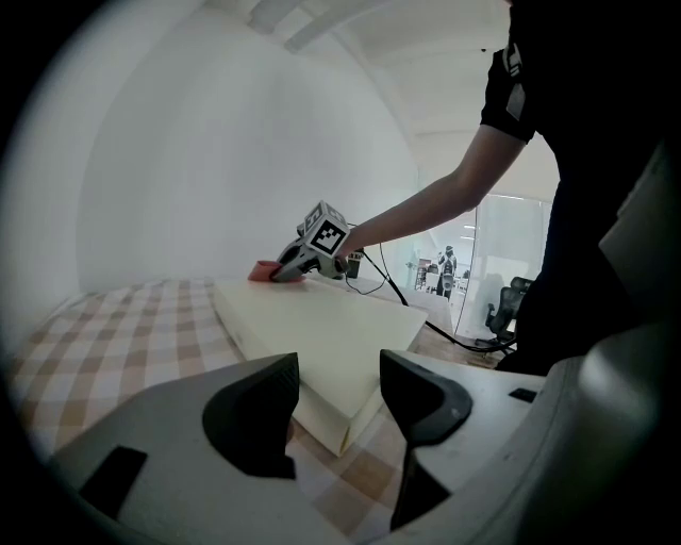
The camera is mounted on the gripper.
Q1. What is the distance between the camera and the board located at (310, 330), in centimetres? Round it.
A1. 14 cm

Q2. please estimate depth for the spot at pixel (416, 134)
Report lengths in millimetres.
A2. 2105 mm

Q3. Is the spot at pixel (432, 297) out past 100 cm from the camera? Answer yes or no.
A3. no

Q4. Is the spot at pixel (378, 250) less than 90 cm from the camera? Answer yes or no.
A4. no

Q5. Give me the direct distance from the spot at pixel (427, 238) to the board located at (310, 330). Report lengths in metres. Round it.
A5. 3.31 m

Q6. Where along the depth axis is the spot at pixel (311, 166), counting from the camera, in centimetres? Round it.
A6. 68 cm

